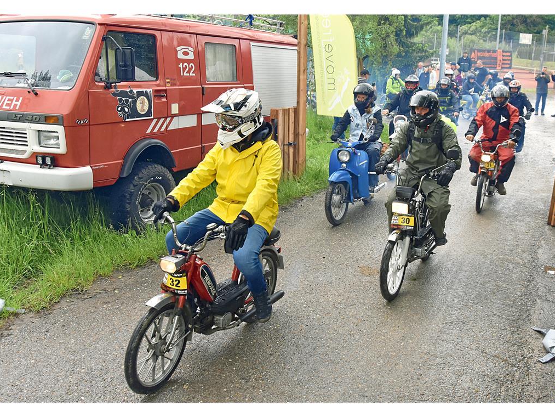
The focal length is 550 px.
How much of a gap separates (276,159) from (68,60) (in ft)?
11.4

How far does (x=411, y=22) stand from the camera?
19.7m

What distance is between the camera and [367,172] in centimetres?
822

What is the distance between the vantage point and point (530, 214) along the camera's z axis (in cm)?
851

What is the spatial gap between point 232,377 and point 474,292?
9.41 feet

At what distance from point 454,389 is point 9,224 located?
5.21 meters

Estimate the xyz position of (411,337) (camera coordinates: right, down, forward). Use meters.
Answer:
(1.14, 1.10, 4.64)

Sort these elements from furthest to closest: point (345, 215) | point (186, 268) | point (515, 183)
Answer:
point (515, 183)
point (345, 215)
point (186, 268)

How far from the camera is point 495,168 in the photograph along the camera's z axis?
29.0ft

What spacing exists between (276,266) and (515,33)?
25.5m

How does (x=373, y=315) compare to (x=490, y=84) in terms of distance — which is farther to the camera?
(x=490, y=84)

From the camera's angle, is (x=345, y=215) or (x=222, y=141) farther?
(x=345, y=215)

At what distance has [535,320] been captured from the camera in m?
4.98

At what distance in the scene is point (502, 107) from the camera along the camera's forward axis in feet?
29.6

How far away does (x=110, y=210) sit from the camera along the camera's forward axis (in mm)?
6951

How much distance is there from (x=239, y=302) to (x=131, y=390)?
3.45 feet

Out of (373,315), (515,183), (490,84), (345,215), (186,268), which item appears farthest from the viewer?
(490,84)

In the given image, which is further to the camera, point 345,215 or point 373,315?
point 345,215

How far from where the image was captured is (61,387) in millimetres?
3906

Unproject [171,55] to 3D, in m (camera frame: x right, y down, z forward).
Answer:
(-1.46, -2.10, 7.56)

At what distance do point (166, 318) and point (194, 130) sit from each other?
443cm

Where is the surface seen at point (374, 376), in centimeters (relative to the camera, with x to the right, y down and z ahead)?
(72, 124, 405)

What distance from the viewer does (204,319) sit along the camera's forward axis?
4.13 meters
